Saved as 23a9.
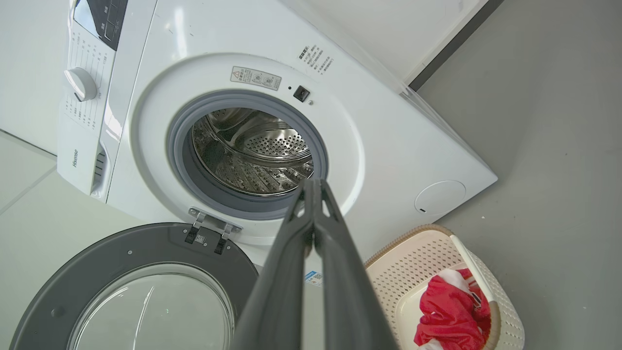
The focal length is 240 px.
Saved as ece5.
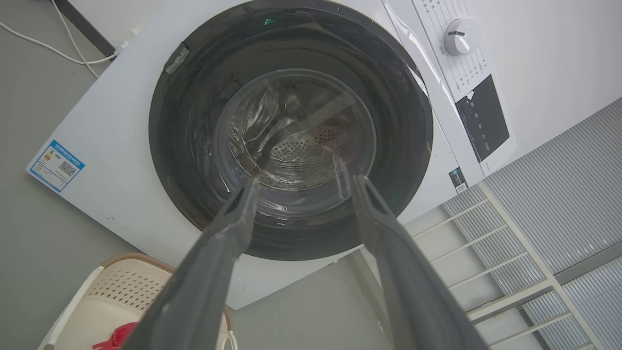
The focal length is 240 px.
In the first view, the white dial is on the left.
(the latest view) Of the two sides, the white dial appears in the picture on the right.
